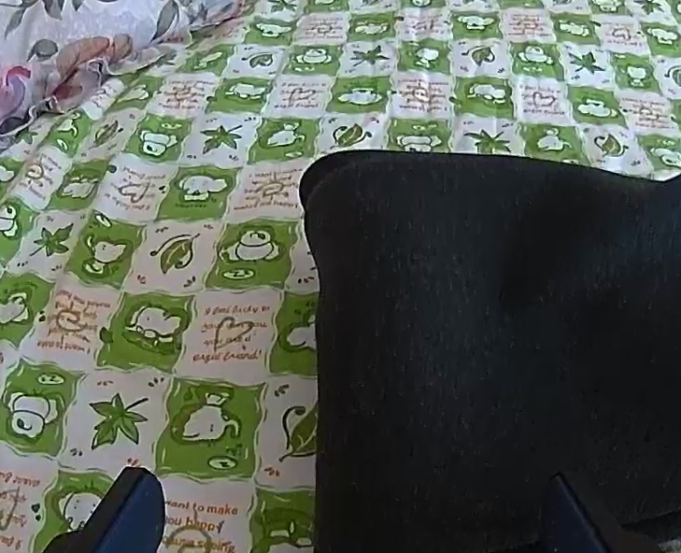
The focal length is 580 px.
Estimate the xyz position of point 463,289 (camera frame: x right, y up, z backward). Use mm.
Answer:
(38, -4, -175)

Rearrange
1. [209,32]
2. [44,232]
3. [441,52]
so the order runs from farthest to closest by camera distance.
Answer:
1. [209,32]
2. [441,52]
3. [44,232]

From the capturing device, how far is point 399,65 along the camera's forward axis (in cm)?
38.0

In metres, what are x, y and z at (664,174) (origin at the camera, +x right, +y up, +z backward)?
(0.192, 0.064, -0.301)

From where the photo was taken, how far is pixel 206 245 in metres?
0.281

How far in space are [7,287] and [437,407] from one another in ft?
0.762

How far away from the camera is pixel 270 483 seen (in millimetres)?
187

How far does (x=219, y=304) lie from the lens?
0.254m

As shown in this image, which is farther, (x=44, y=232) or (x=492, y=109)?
(x=492, y=109)

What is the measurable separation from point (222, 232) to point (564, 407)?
0.632ft

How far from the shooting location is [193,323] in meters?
0.248

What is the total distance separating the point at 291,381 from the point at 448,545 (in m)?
0.108

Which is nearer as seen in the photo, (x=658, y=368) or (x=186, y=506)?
(x=658, y=368)

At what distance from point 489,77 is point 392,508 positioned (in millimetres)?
316

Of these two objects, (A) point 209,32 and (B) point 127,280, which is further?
(A) point 209,32

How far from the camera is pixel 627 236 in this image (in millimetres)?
177

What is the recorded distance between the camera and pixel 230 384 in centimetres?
22.3

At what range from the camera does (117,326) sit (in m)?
0.247

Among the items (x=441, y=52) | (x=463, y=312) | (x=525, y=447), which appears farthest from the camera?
(x=441, y=52)

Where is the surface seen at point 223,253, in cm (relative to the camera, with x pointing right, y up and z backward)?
(-5.7, 1.1, -27.6)

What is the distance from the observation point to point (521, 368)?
0.526ft

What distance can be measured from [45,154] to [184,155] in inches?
3.75

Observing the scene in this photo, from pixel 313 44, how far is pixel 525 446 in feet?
1.165
